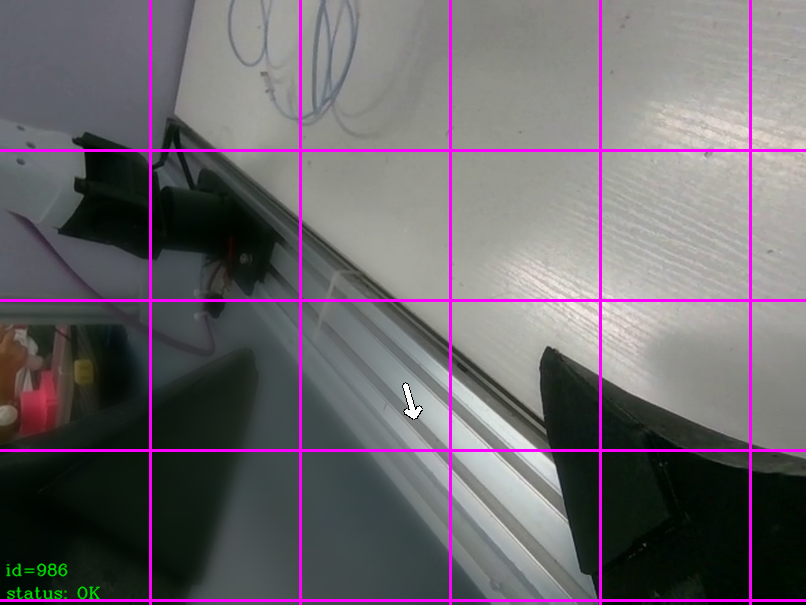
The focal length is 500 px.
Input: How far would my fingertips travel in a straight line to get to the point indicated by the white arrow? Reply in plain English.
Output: The gap is 16.7 centimeters.
